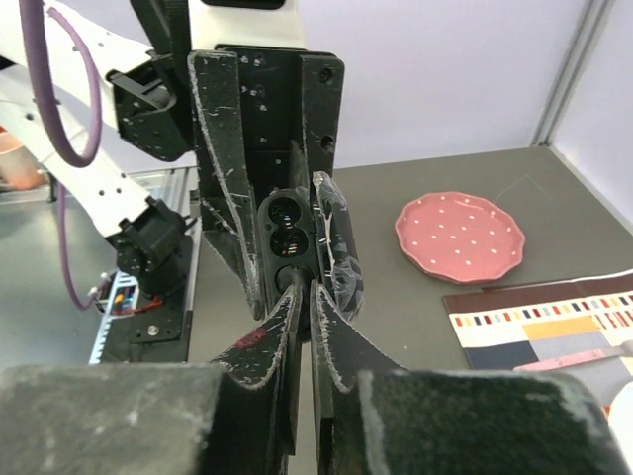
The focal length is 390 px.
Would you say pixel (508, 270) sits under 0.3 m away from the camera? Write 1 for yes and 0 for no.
0
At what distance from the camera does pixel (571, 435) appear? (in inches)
Its depth is about 1.2 in.
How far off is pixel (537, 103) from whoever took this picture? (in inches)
The camera is 31.1 in from pixel (537, 103).
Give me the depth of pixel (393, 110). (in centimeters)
That's 76.4 cm.
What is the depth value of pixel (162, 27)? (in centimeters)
Looks like 25.1 cm.
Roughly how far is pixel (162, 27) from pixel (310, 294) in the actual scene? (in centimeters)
21.3 cm or so.
